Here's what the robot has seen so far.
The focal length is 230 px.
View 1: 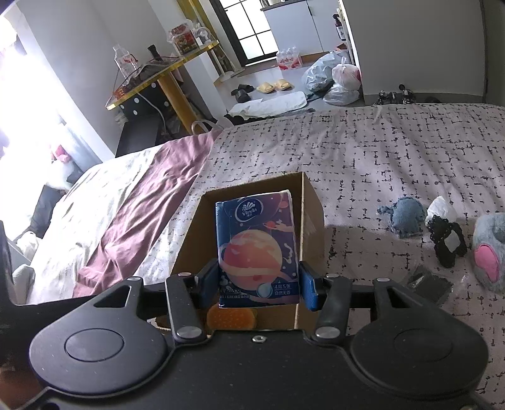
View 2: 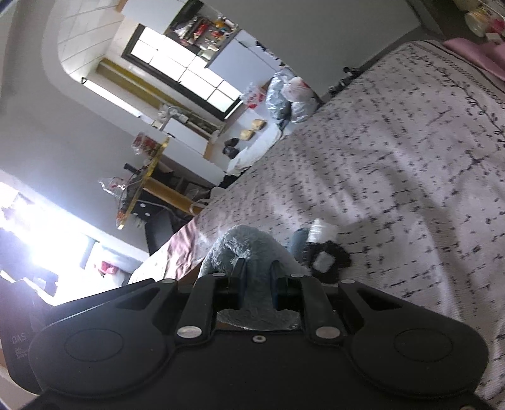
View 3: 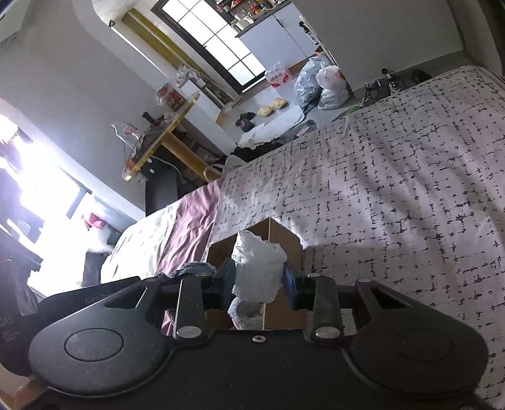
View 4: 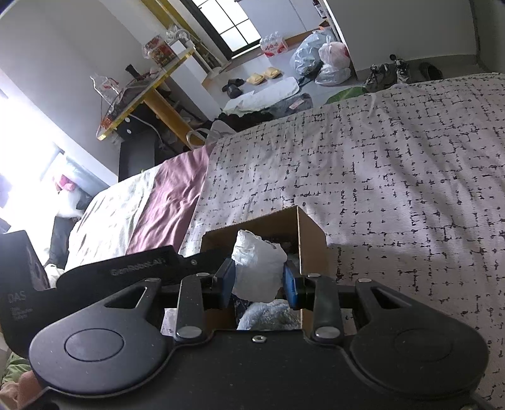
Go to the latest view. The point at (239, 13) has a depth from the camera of 214.0 cm.
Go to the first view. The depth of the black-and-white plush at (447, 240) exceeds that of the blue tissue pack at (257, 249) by 8.5 cm.
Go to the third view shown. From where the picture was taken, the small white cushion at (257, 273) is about 12.9 cm away.
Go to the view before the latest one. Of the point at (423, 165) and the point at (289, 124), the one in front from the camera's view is the point at (423, 165).
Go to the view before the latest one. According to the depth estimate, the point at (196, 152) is 173.0 cm from the camera.
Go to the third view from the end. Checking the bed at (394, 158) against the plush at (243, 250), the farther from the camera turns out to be the bed.
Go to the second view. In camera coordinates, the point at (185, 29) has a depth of 215.3 cm.
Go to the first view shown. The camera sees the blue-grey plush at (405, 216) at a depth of 27.1 cm.
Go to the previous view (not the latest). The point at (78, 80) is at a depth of 128.5 cm.
